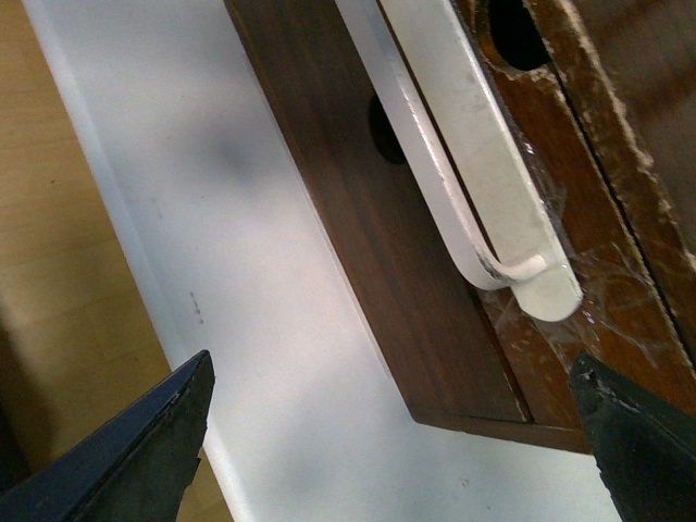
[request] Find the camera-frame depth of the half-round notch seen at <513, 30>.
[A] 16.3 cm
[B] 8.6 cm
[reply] [A] 16.3 cm
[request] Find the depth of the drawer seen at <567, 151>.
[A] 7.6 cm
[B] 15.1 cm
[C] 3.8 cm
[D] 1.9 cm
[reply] [B] 15.1 cm
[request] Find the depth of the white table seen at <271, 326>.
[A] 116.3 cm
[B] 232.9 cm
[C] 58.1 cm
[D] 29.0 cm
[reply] [D] 29.0 cm
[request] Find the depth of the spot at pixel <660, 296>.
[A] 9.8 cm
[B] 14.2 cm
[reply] [B] 14.2 cm
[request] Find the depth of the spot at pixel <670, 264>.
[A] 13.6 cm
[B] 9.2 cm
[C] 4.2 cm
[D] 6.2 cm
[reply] [A] 13.6 cm
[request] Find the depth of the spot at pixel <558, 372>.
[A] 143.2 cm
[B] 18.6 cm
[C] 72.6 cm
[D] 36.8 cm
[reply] [B] 18.6 cm
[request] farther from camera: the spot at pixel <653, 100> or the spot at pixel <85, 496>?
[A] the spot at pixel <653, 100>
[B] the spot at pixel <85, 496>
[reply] [A] the spot at pixel <653, 100>
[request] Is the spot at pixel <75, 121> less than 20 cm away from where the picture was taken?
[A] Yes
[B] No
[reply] [B] No
